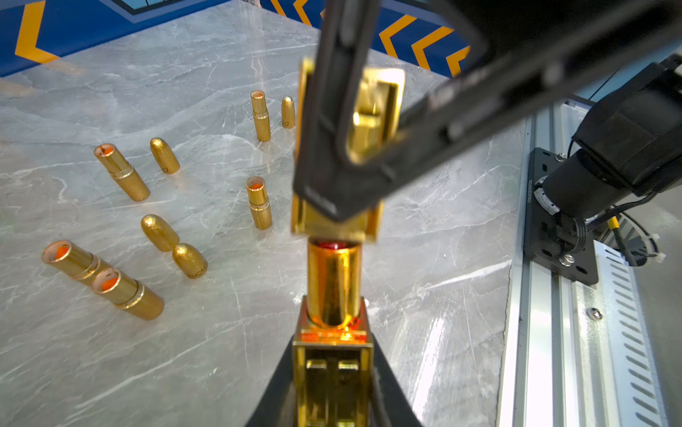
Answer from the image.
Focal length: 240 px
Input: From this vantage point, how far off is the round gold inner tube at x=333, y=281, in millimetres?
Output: roughly 68 mm
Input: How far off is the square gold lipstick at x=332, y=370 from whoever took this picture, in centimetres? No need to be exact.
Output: roughly 7 cm
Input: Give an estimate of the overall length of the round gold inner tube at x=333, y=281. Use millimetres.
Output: roughly 25 mm
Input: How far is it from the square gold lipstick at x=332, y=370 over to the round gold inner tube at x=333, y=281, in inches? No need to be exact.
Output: roughly 1 in
